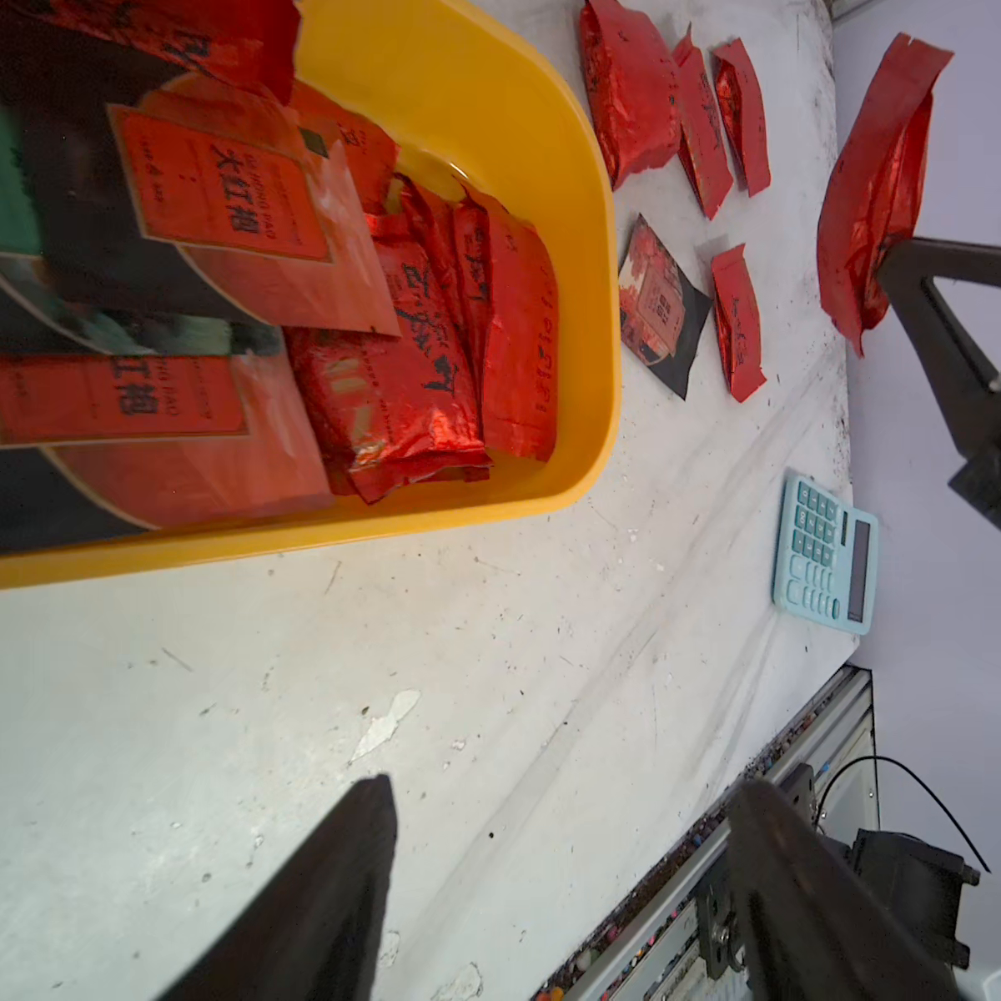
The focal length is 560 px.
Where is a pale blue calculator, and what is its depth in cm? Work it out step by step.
Position in the image: (826, 565)
Edges: (819, 621), (834, 497)
Size in the image = sqrt((834 - 819)^2 + (621 - 497)^2) = 125 px
Physical size: about 11.6 cm
Distance from the camera = focal length * physical size / size in the image = 560 * 11.6 / 125 = 52.0 cm
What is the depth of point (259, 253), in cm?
16.2
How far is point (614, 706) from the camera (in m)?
0.347
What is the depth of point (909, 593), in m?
0.671
